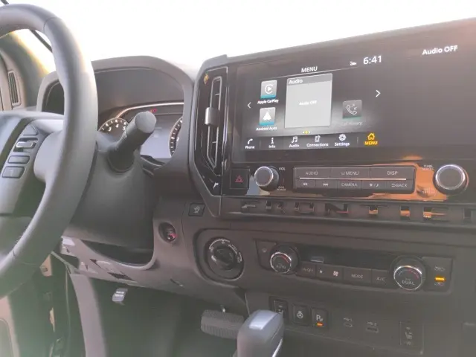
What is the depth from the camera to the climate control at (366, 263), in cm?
44.2
